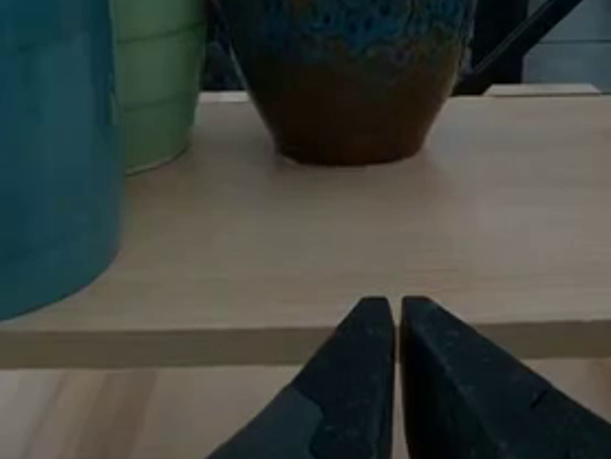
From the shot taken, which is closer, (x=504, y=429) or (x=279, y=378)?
(x=504, y=429)

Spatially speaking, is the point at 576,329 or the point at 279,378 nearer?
the point at 576,329

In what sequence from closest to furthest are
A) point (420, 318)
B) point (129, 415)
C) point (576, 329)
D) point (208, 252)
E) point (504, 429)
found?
point (504, 429)
point (420, 318)
point (576, 329)
point (208, 252)
point (129, 415)

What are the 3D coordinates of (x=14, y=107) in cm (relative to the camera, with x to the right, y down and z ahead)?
(-6.8, -2.9, 16.9)

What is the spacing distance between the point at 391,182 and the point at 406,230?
0.128 feet

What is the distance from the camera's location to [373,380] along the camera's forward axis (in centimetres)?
7.6

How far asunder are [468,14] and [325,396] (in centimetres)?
21.7

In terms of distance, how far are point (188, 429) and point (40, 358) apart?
18.0 cm

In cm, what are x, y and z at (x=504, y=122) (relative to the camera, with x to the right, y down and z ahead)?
(8.9, -4.8, 31.6)

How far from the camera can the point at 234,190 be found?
25.8cm

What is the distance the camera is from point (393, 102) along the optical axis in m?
0.258

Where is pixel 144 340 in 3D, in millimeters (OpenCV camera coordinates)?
(-41, 28, 185)

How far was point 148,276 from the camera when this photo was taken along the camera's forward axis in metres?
0.207

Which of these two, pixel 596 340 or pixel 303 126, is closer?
pixel 596 340

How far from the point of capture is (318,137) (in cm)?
26.9

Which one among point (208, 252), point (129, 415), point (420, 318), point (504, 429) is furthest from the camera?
point (129, 415)

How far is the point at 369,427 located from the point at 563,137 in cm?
25.9

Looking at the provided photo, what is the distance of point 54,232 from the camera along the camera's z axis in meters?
0.189

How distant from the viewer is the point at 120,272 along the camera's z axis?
0.210m

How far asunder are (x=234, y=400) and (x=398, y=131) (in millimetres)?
176

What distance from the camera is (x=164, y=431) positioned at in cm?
35.3

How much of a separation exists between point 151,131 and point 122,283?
3.32 inches

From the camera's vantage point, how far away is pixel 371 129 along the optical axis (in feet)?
0.865
